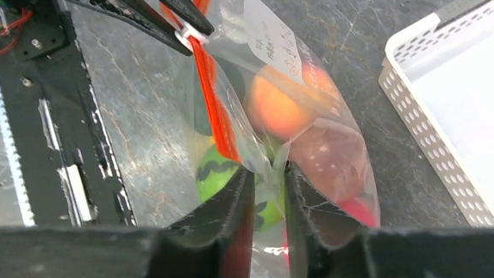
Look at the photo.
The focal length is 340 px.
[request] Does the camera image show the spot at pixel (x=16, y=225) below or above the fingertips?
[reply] The spot at pixel (x=16, y=225) appears below the fingertips in the camera image.
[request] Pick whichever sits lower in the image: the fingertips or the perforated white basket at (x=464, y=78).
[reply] The fingertips are lower in the image.
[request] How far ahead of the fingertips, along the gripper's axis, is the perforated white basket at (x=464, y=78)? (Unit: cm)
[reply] Close to 20.7cm.
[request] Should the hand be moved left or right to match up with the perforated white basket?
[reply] Right, no doubt.
